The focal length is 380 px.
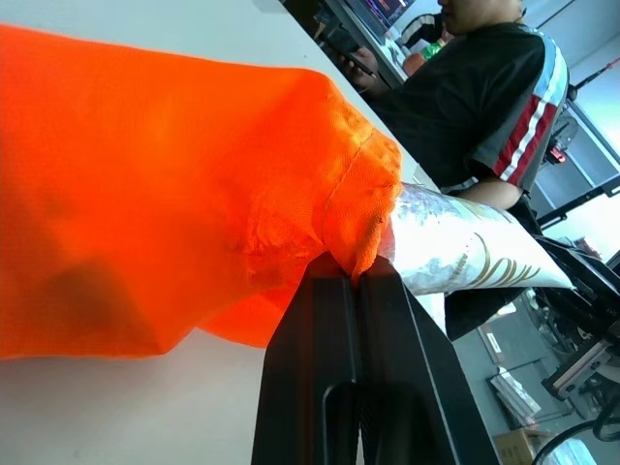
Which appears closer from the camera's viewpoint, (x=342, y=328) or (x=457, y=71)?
(x=342, y=328)

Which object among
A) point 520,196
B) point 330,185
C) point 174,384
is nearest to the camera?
point 330,185

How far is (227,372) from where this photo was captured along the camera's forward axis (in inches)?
6.27

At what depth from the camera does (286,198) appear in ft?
0.319

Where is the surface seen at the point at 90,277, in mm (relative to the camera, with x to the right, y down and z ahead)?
(-69, 14, 120)

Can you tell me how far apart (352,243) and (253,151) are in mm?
40

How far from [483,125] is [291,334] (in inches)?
34.64

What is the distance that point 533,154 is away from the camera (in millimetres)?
789

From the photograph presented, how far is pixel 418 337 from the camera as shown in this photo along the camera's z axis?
0.064 m

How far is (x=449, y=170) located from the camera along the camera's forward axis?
0.846 m

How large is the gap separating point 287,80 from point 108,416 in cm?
11.9

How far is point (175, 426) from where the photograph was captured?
13.7 cm

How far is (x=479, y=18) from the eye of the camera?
86.6 centimetres

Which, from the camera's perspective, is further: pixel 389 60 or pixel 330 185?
pixel 389 60

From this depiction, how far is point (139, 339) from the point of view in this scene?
13.2 cm

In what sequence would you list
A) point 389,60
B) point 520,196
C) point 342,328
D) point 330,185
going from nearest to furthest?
point 342,328 < point 330,185 < point 520,196 < point 389,60

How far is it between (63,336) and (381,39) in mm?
1357

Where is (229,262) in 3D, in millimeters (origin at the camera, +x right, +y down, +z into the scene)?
(-23, 8, 111)

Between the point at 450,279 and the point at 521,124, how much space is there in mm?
786

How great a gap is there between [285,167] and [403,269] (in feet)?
0.159

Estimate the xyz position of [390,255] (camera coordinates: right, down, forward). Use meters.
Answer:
(0.023, 0.006, 0.109)

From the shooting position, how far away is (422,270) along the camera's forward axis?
12.6 cm

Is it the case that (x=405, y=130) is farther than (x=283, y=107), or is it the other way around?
(x=405, y=130)
